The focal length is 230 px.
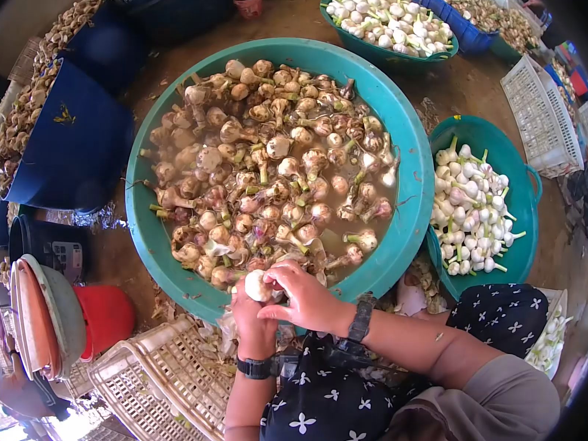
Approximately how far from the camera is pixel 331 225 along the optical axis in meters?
0.519

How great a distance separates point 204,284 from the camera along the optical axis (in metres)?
0.494

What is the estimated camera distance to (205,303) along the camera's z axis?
1.437 ft

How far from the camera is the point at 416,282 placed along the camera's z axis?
548 mm

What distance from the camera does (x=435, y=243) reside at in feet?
1.341

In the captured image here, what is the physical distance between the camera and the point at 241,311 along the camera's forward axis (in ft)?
1.080

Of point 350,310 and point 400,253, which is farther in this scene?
point 400,253

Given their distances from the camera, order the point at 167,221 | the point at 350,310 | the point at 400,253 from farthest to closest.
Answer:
the point at 167,221 > the point at 400,253 > the point at 350,310

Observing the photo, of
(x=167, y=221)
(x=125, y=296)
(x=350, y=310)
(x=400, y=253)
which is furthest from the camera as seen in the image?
(x=125, y=296)

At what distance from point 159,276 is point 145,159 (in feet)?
1.076

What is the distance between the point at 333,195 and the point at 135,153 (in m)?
0.527

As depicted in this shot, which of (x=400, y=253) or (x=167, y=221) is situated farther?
(x=167, y=221)

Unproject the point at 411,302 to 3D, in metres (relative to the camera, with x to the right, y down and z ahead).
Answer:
(0.318, 0.214, 0.520)

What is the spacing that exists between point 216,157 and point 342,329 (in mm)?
438

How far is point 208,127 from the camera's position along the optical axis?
0.510 metres

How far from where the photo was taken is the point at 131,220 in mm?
459

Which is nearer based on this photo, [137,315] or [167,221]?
[167,221]

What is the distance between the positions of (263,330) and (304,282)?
107mm

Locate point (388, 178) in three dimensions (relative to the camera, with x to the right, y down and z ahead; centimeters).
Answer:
(23.5, -10.4, 52.3)

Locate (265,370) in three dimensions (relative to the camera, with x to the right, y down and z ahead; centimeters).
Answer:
(-3.9, 23.2, 29.5)

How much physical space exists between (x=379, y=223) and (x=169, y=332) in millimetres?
621

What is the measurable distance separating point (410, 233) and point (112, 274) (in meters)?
1.020

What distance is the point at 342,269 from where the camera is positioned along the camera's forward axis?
1.660ft
